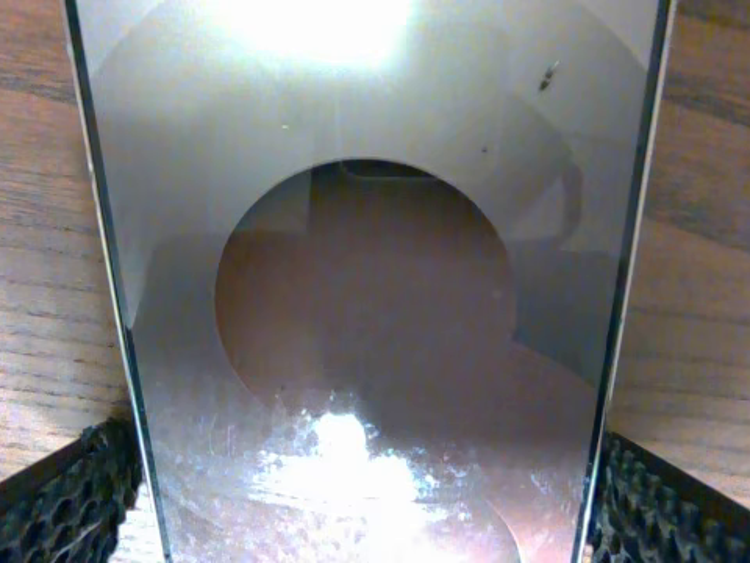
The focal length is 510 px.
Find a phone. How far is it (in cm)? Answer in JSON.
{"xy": [367, 157], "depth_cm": 7.1}
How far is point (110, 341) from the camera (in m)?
0.09
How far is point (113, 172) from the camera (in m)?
0.07
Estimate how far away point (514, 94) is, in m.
0.07
